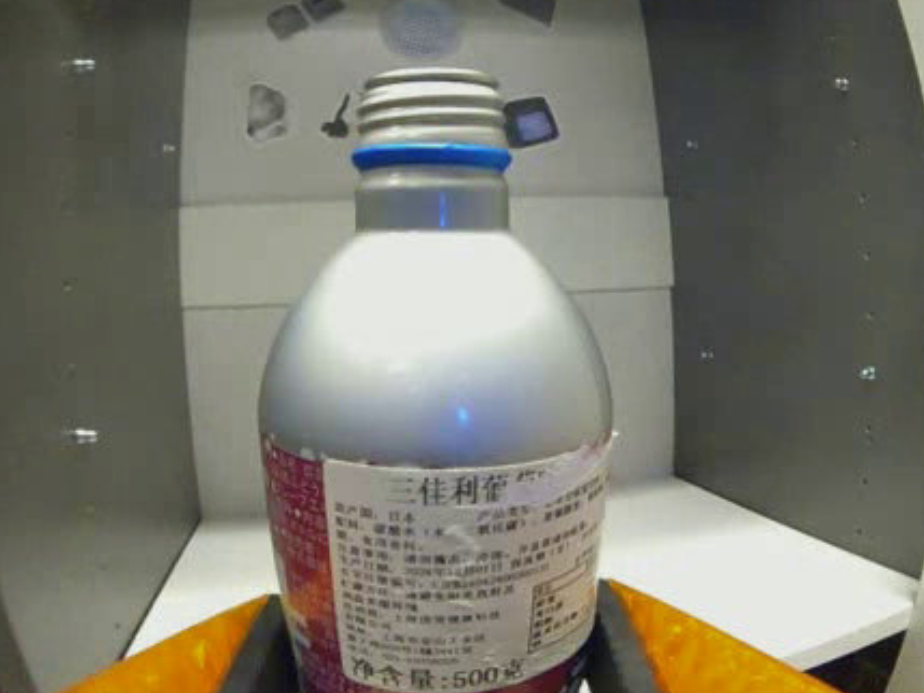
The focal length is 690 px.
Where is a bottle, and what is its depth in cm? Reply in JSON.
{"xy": [436, 472], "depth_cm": 9.4}
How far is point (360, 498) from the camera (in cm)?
9.6
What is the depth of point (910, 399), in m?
0.26
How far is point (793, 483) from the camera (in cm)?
34.7
